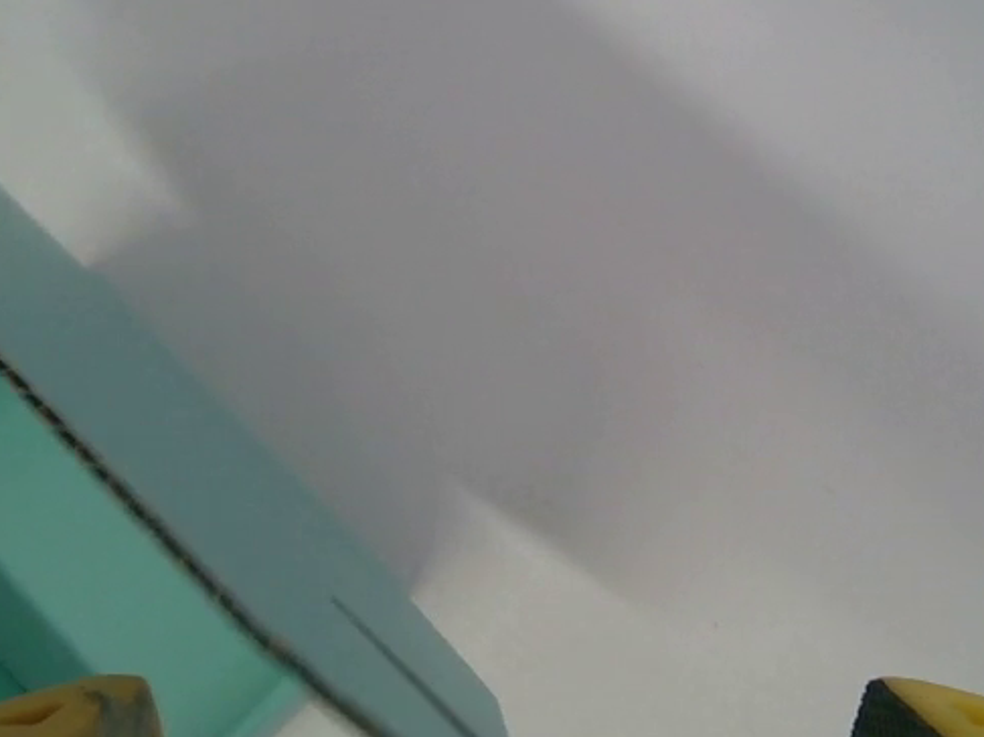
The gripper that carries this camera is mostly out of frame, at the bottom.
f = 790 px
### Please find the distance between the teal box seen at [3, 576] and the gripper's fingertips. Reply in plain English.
218 millimetres from the fingertips.

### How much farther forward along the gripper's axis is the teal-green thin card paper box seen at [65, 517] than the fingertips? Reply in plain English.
About 140 millimetres, forward only.

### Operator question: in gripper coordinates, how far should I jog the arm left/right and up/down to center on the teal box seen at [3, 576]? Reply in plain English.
It's 157 millimetres left and 77 millimetres down in the gripper's frame.

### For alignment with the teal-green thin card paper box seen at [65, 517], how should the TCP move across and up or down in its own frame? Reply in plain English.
Shift 138 millimetres left and 62 millimetres down.

